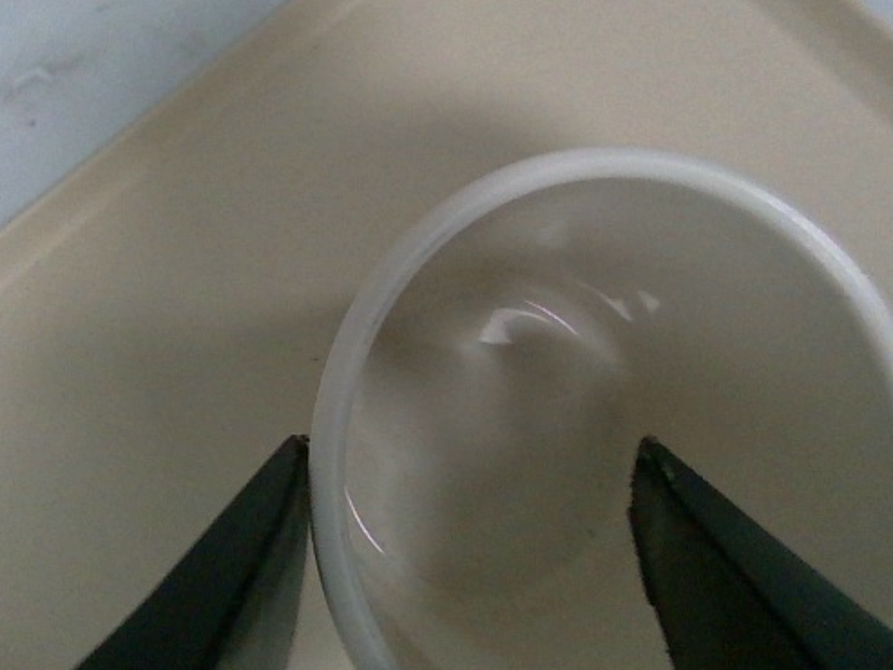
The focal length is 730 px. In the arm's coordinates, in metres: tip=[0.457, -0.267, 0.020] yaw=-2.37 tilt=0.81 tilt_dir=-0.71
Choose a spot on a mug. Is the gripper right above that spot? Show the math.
Mug: pixel (595, 301)
Where the gripper would land: (451, 468)
Offset right in the image: about 0.033 m
Offset up in the image: about 0.037 m
Image right, in the arm's axes = (cos(yaw), sin(yaw)) = (cos(-2.37), sin(-2.37)) = (-0.717, -0.697)
Image up, in the arm's axes = (-sin(yaw), cos(yaw)) = (0.697, -0.717)
Move = offset right * image right + offset up * image up = 0.033 * (-0.717, -0.697) + 0.037 * (0.697, -0.717) = (0.002, -0.050) m
Goal = tip + move = (0.457, -0.267) + (0.002, -0.050) = (0.459, -0.317) m
Distance to move = sqrt(0.002^2 + (-0.050)^2) = 0.050 m
Lined up (within 0.02 m)? 0.050 >= 0.02, so no
